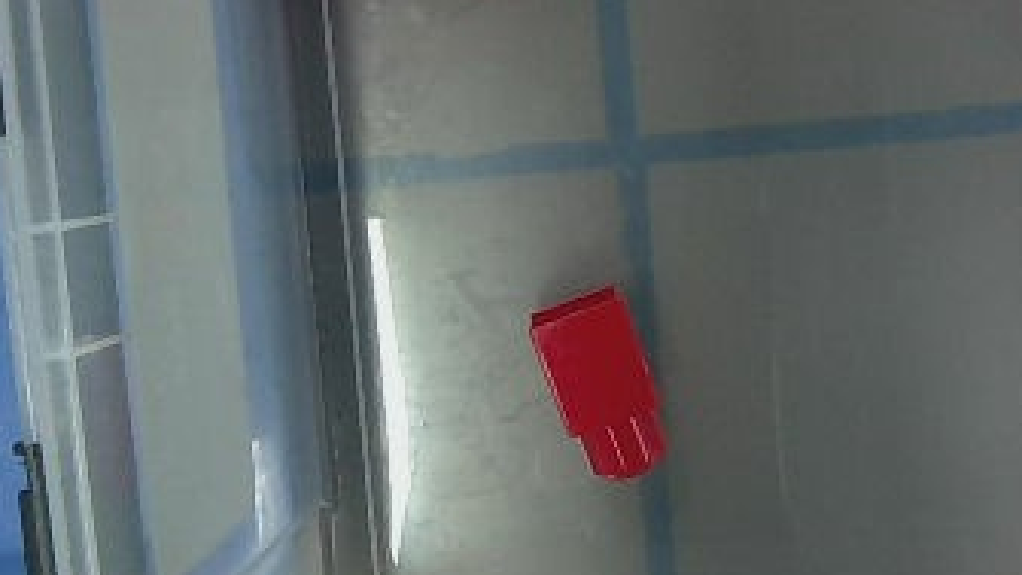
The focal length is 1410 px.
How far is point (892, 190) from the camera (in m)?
0.47
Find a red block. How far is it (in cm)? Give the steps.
Position in the image: (594, 366)
Edges: (572, 302), (635, 474)
Size in pixels = sqrt((635 - 572)^2 + (474 - 302)^2) = 183 px
Actual size ≈ 5.7 cm
Depth = focal length * actual size / size in pixels = 1410 * 5.7 / 183 = 43.9 cm
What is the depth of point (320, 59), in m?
0.46
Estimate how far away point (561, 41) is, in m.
0.46
